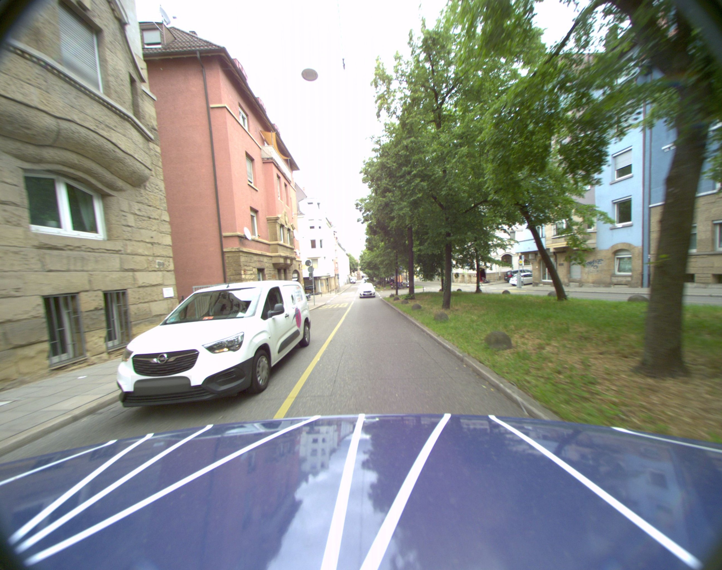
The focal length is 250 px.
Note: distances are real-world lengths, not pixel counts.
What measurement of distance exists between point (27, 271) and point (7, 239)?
24.2 inches

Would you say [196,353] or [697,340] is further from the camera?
[697,340]

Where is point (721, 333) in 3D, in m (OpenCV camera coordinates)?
(6.61, 0.84, 4.67)

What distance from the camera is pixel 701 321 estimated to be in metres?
5.67

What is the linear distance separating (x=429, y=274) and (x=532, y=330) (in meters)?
13.6

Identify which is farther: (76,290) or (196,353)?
(76,290)

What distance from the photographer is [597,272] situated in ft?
65.6

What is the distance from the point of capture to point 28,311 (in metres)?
4.86

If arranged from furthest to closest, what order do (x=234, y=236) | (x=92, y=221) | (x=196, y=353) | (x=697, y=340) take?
(x=234, y=236) > (x=92, y=221) > (x=697, y=340) > (x=196, y=353)

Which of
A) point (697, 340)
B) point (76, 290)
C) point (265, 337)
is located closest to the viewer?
point (265, 337)

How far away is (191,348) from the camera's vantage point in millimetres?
3362

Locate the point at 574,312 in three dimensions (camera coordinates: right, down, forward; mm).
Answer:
(6564, 749, 7832)

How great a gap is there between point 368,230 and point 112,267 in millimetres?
17129

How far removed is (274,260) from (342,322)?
877 cm

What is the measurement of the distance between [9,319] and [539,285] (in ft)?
110

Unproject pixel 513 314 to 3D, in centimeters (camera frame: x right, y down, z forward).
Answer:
(509, 90, 852)

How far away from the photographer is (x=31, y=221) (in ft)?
17.4

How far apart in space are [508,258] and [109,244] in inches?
1766

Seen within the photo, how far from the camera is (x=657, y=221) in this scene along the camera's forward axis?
620 inches

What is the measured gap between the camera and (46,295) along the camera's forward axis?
516 centimetres

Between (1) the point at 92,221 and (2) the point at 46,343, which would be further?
(1) the point at 92,221

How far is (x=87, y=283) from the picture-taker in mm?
5932

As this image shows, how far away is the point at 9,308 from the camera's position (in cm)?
461
